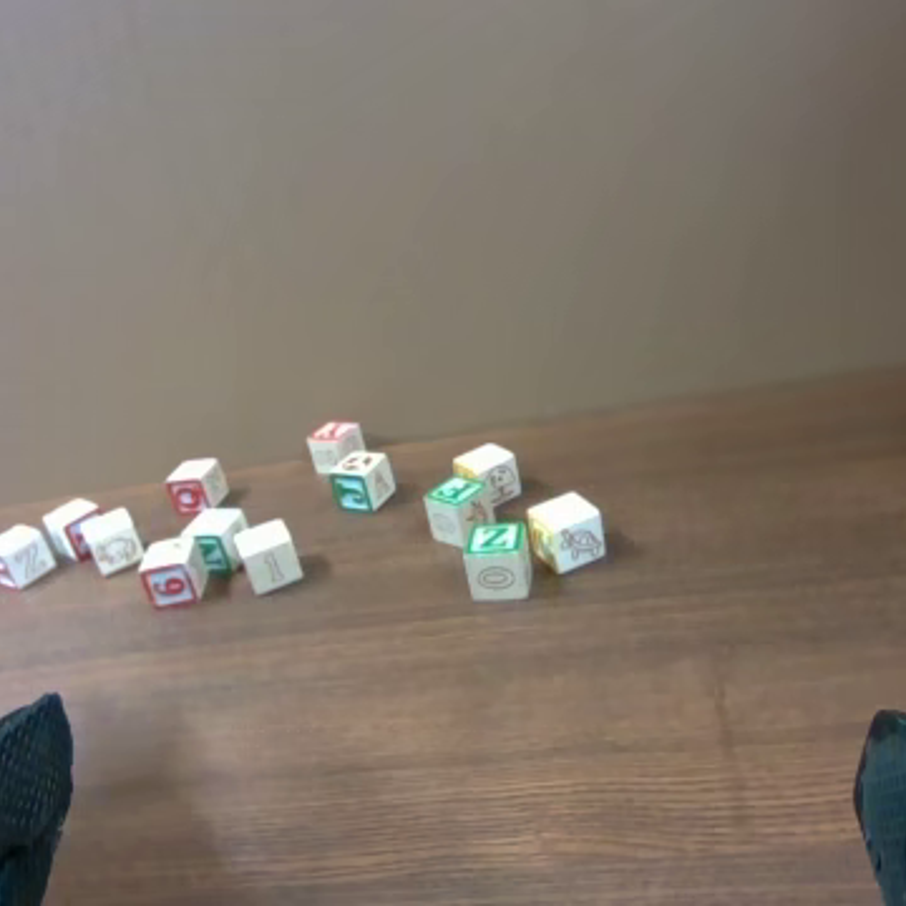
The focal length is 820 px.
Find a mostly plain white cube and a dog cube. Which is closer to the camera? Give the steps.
Mostly plain white cube: pixel (16, 552), depth ~ 53.8 cm
Dog cube: pixel (564, 519), depth ~ 43.9 cm
Depths: 43.9 < 53.8
Answer: dog cube
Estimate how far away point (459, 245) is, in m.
0.577
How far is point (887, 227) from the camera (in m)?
0.557
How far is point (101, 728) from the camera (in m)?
0.401
